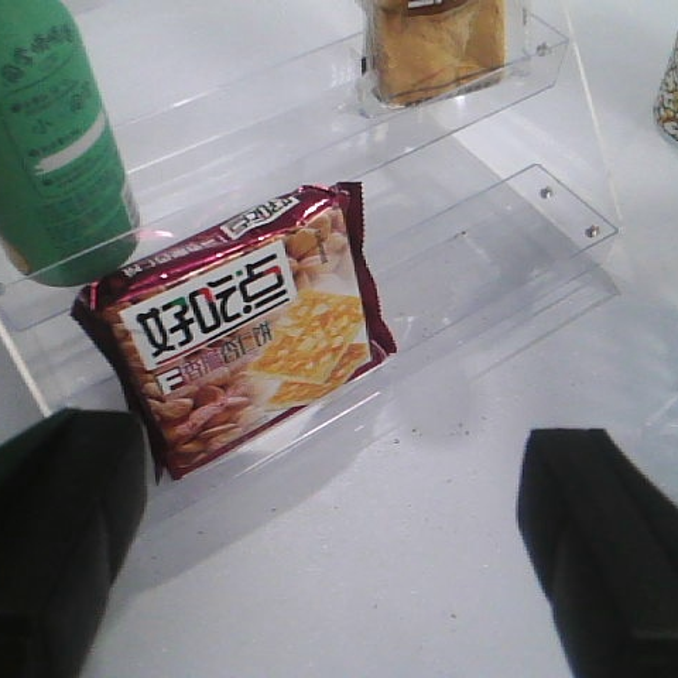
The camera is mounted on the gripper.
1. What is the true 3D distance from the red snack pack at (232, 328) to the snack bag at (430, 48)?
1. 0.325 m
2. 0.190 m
2.
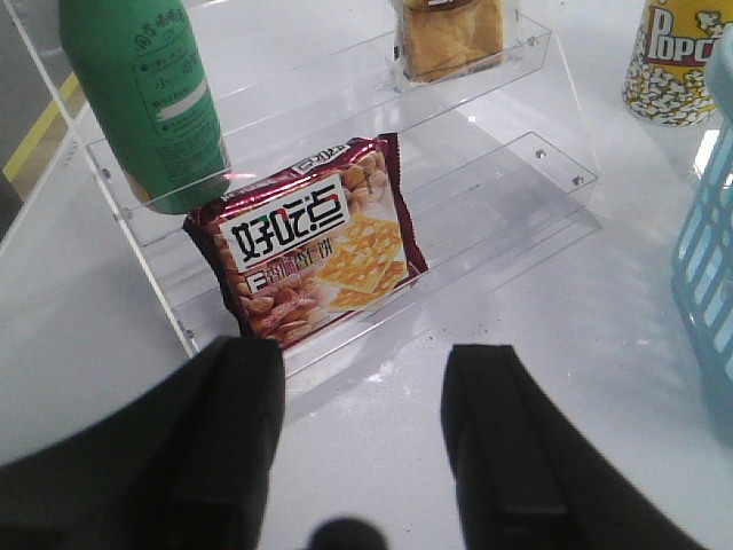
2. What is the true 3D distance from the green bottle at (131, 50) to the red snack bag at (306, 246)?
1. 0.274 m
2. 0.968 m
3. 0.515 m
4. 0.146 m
4.
